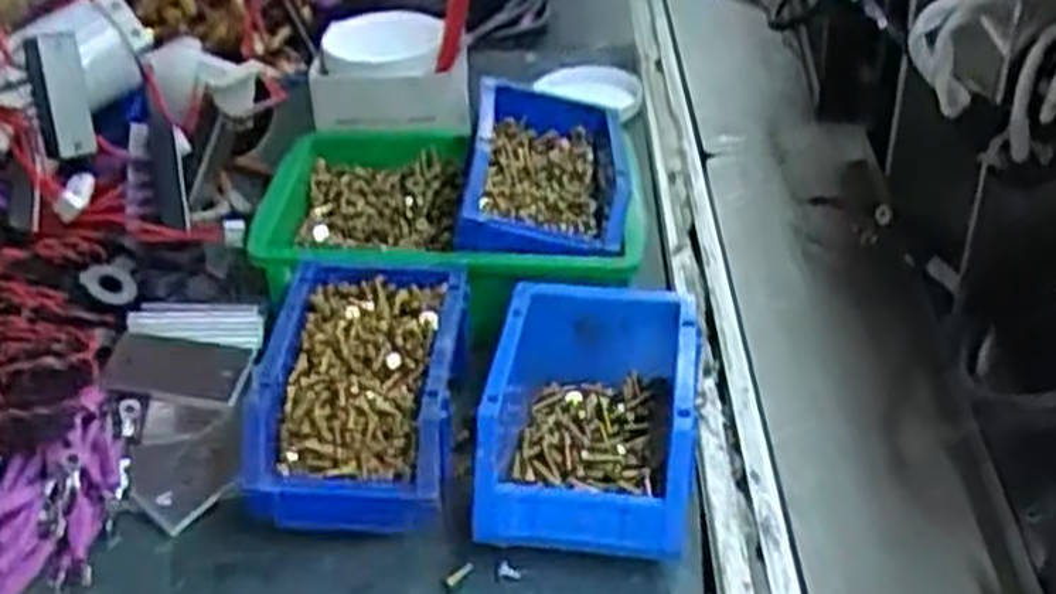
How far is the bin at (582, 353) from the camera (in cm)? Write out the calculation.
Edges: (584, 286), (584, 553)
Actual size ≈ 14.6 cm
Size in pixels = 553 - 286 = 267 px
Focal length ≈ 1080 px
Distance from the camera = focal length · actual size / size in pixels = 1080 · 14.6 / 267 = 59.1 cm
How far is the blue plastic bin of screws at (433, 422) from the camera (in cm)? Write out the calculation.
Edges: (360, 264), (360, 533)
Actual size ≈ 15.2 cm
Size in pixels = 533 - 264 = 269 px
Distance from the camera = focal length · actual size / size in pixels = 1080 · 15.2 / 269 = 61.0 cm
